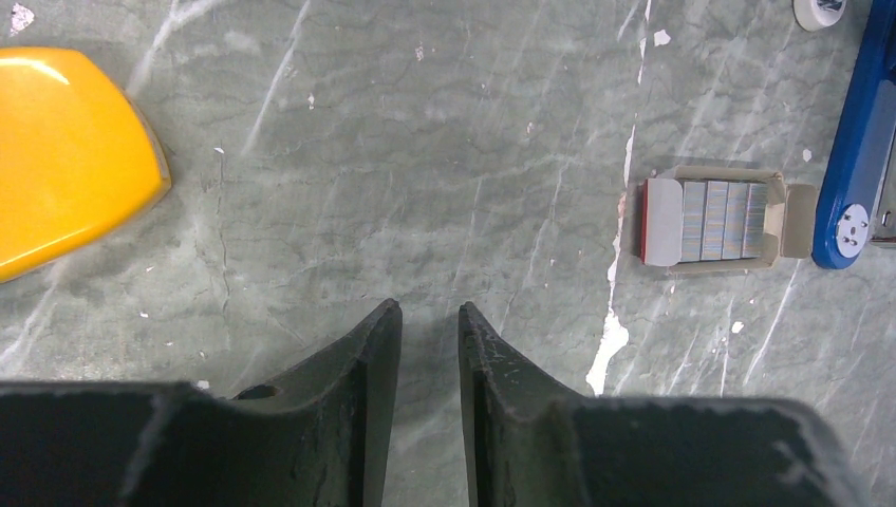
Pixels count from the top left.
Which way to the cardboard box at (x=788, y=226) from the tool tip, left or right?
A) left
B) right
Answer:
B) right
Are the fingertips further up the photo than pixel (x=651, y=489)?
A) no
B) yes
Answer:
B) yes
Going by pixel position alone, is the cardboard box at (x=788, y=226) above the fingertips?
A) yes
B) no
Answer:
A) yes
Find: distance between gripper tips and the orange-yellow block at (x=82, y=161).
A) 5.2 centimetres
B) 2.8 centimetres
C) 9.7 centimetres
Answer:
C) 9.7 centimetres
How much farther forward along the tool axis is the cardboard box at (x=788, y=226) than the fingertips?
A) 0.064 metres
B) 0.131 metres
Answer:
A) 0.064 metres
